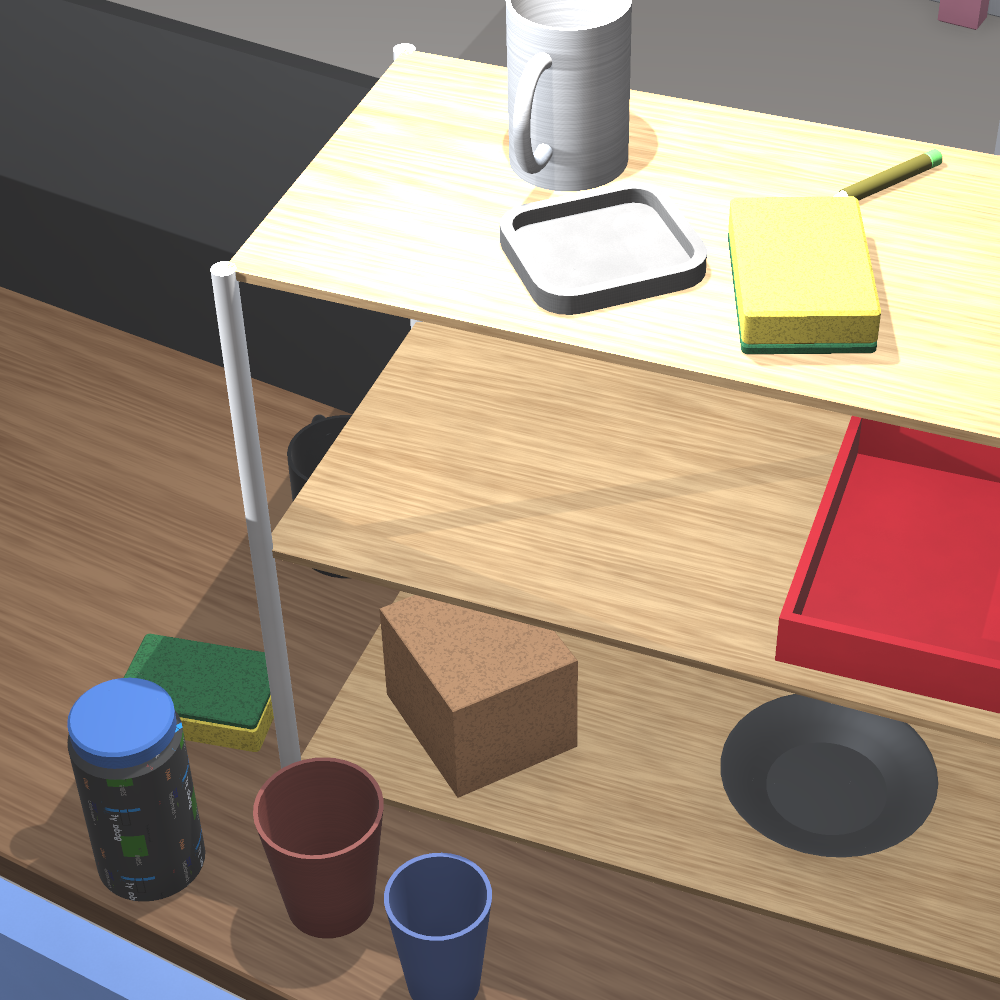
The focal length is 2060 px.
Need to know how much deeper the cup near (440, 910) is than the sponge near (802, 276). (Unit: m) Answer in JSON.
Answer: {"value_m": 0.22}
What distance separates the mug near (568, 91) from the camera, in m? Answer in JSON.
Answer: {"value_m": 1.17}
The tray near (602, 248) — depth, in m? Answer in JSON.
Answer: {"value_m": 1.16}
